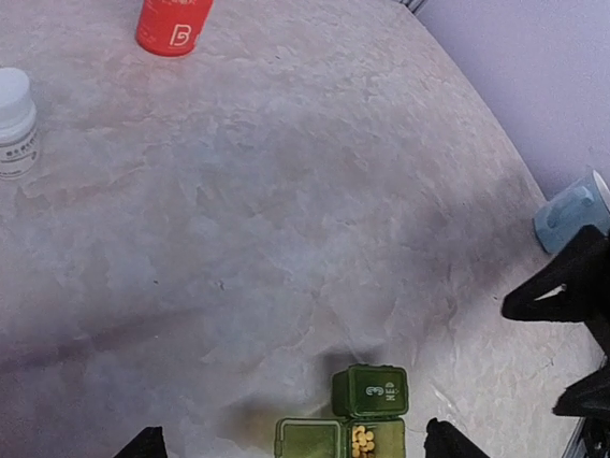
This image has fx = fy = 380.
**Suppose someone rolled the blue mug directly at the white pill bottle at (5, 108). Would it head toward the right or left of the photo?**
left

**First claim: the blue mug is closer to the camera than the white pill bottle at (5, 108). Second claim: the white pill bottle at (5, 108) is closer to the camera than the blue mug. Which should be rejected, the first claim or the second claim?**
the first claim

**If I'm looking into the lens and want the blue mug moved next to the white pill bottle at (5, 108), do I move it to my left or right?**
right

